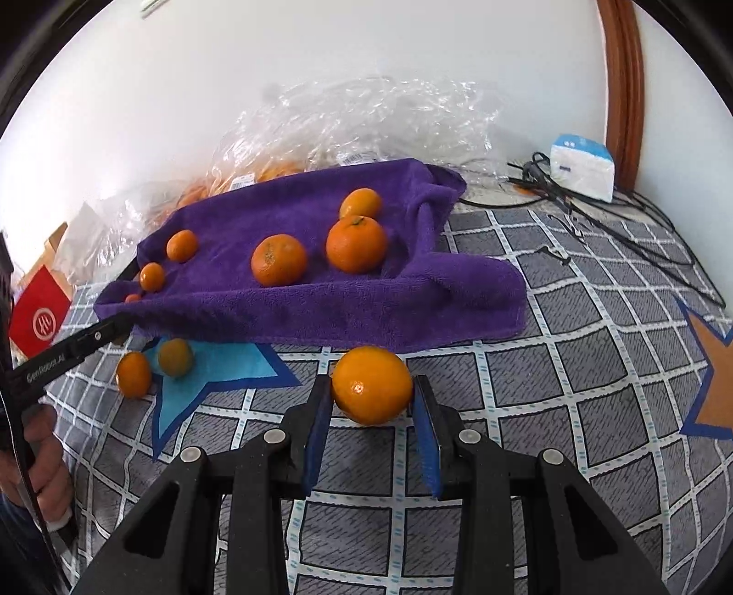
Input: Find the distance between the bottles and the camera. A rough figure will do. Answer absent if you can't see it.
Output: absent
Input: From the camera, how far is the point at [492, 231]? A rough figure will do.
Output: 8 inches
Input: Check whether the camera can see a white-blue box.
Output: Yes
